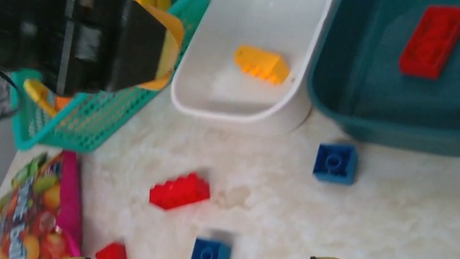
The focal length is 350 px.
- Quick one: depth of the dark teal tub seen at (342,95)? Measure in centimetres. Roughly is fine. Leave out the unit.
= 35
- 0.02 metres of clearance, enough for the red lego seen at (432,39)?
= No
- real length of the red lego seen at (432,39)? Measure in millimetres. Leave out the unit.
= 70
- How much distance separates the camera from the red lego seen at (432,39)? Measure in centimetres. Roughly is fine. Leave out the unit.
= 31
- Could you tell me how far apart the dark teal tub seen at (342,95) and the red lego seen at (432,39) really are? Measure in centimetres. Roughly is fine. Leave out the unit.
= 9
